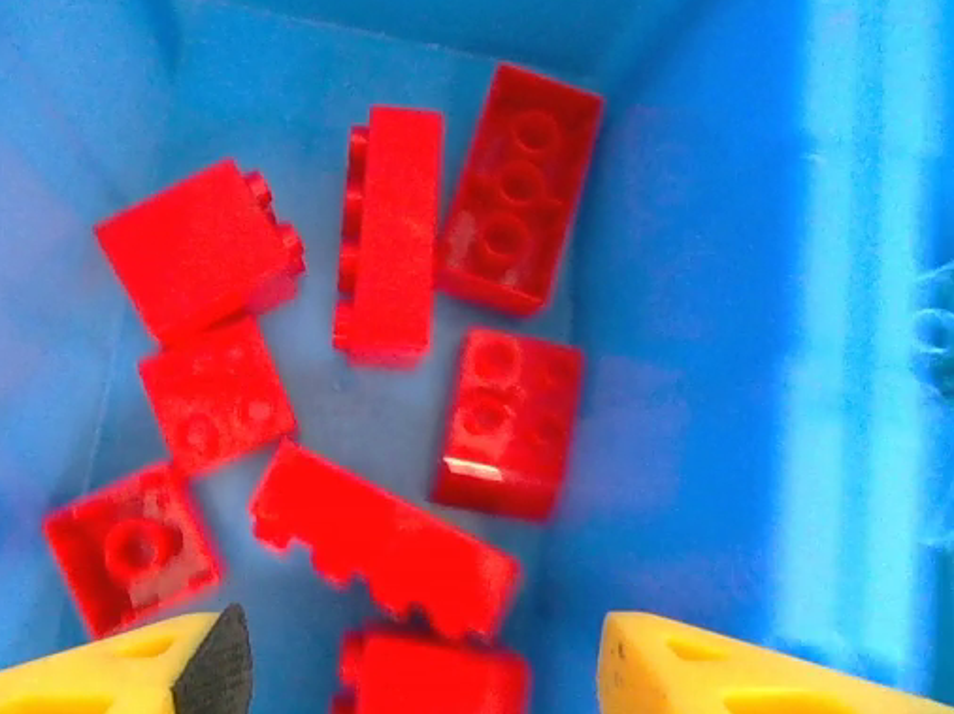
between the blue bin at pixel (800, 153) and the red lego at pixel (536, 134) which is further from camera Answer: The red lego.
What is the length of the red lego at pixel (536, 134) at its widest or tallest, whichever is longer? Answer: 6.5 cm.
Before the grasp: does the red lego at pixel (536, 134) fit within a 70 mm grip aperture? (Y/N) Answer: Y.
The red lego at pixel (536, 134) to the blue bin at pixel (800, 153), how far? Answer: 10.0 cm.
